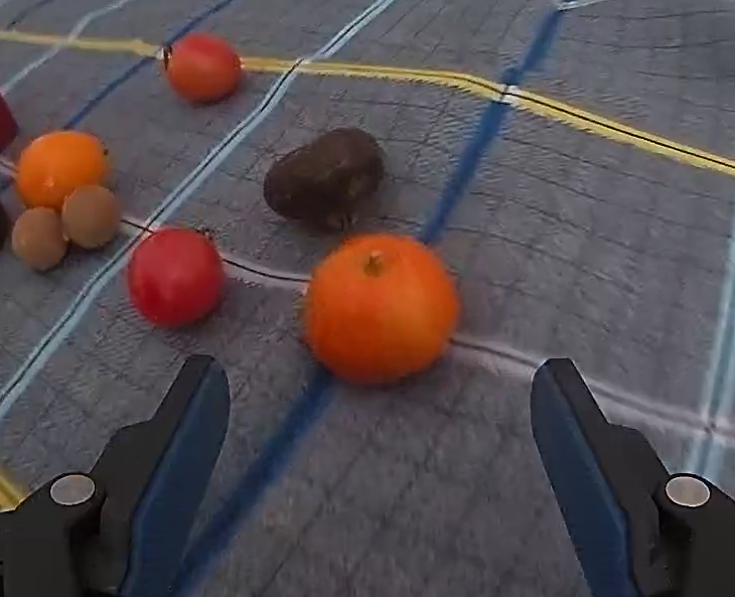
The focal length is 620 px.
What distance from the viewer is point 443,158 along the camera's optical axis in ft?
0.732

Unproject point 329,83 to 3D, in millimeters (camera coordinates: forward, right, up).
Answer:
(269, -17, 97)

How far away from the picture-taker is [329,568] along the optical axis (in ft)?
0.468

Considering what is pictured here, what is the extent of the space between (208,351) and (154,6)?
0.297 meters

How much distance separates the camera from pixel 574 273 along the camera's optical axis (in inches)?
7.19

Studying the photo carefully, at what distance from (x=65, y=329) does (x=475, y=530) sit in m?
0.152

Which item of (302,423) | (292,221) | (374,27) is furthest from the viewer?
(374,27)

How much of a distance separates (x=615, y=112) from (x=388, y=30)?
0.130 m

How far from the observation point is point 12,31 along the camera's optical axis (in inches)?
15.93

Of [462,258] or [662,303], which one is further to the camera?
[462,258]

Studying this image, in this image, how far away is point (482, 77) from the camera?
24.7cm

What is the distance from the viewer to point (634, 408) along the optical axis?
154 mm

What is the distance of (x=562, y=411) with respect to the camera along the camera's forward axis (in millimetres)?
98

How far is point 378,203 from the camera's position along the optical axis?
0.217 meters

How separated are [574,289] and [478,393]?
0.045 meters

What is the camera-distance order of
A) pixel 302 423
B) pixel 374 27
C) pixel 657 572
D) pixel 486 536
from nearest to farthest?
pixel 657 572, pixel 486 536, pixel 302 423, pixel 374 27

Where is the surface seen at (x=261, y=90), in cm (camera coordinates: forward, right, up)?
(27.7, -5.0, 9.7)

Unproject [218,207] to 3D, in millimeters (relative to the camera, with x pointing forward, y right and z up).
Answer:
(230, -57, 34)

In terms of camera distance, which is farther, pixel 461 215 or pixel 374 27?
pixel 374 27

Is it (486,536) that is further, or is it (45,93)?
(45,93)

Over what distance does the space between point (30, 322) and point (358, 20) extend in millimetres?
223

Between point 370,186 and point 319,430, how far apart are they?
0.264ft

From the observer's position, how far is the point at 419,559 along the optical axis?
0.141 m
